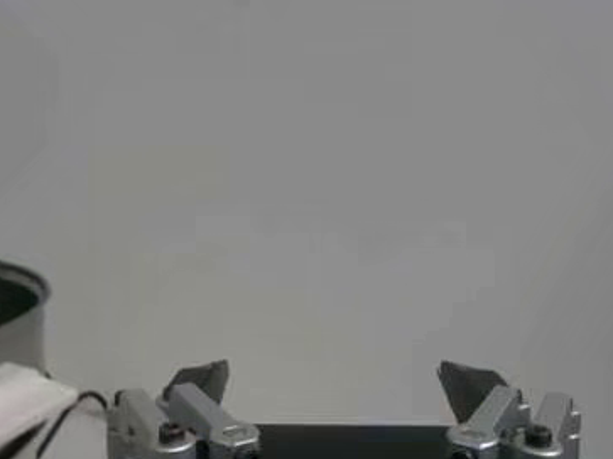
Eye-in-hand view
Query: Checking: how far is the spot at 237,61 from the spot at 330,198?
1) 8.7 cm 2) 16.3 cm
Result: 2
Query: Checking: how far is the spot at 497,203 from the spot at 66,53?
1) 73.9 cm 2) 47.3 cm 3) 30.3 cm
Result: 2
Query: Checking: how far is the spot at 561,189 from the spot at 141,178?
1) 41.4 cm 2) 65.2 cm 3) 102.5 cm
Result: 1
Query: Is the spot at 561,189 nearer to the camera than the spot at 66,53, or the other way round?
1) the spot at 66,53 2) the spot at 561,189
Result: 2
